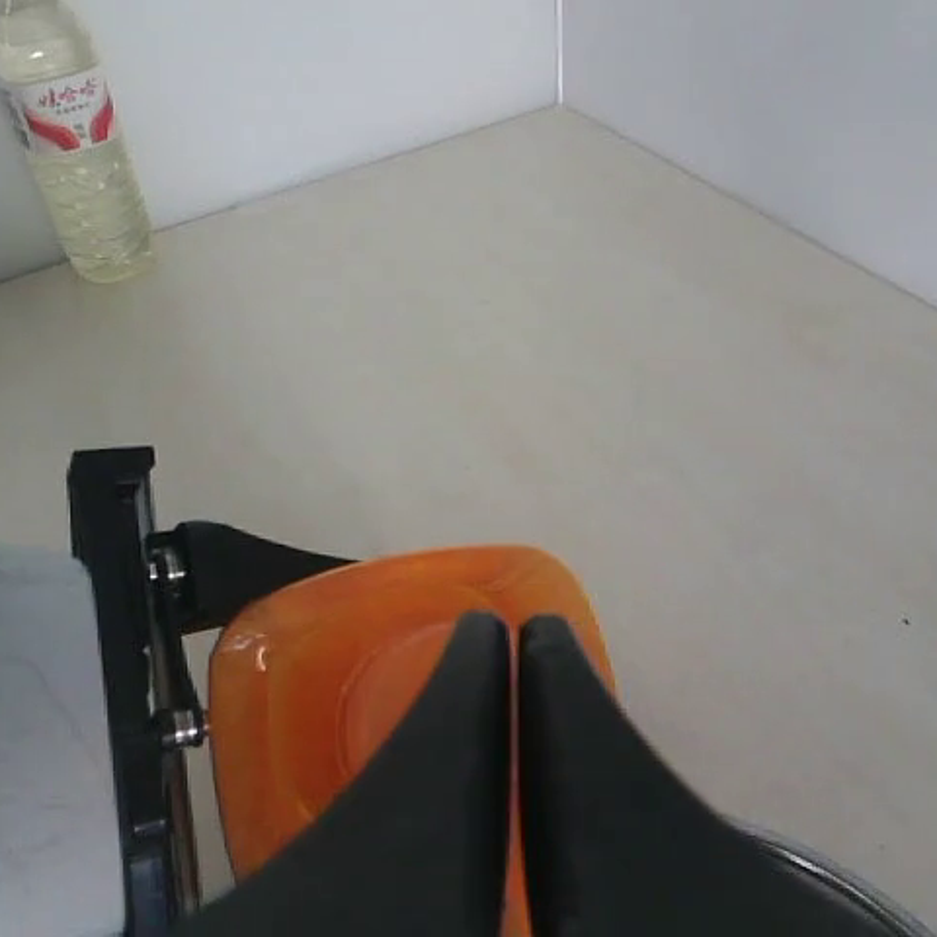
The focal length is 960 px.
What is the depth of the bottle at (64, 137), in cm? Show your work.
Real size ≈ 6.1 cm
Edges: (28, 151), (116, 118)
Size in the image = √((116 − 28)² + (151 − 118)²) = 94 px
Distance from the camera = focal length × real size ÷ size in the image = 960 × 6.1 ÷ 94 = 62.3 cm
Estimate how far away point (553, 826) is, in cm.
7.4
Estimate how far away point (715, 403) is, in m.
0.627
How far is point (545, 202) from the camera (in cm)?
86.6
